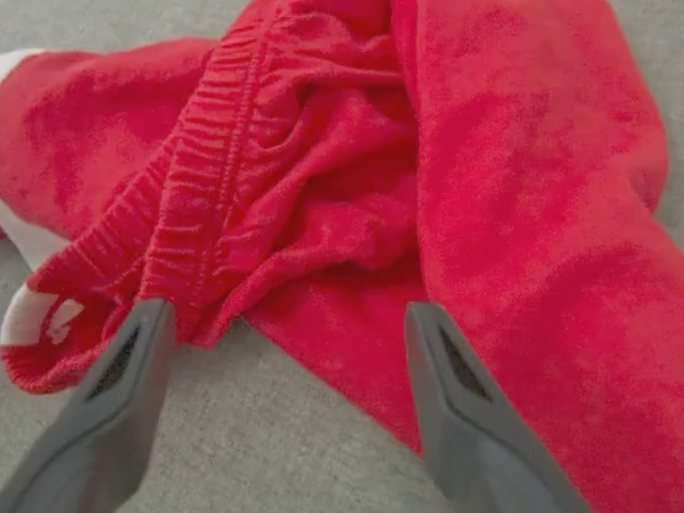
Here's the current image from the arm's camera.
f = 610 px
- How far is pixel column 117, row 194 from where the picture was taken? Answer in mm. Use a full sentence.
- The range from the camera to pixel column 117, row 194 is 167 mm.
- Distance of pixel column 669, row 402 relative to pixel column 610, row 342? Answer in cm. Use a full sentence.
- A straight line from pixel column 610, row 342 to pixel column 669, row 402 would be 1.5 cm long.
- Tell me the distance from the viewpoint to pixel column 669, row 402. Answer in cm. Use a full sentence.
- The camera sees pixel column 669, row 402 at a depth of 11.8 cm.
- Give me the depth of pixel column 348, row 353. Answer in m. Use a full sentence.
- Pixel column 348, row 353 lies at roughly 0.157 m from the camera.
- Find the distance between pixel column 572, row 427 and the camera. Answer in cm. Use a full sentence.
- The z-distance from the camera to pixel column 572, row 427 is 12.2 cm.
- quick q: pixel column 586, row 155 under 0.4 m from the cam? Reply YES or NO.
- YES
